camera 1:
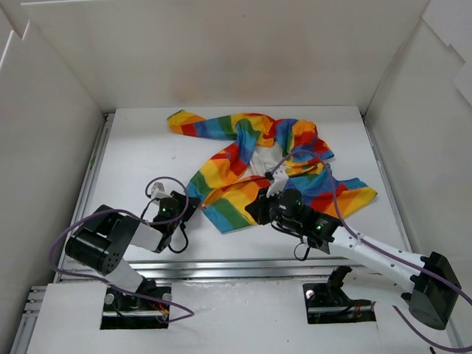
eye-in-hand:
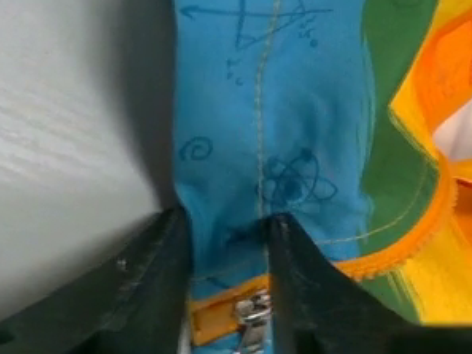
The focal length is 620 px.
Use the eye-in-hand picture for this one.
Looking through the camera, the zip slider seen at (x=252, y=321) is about 151 millimeters away.
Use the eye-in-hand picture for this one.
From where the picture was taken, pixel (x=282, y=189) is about 140 millimeters away.
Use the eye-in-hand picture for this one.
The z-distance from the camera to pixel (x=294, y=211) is 143 millimeters.
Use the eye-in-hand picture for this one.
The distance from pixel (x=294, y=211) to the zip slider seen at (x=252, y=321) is 30 millimeters.
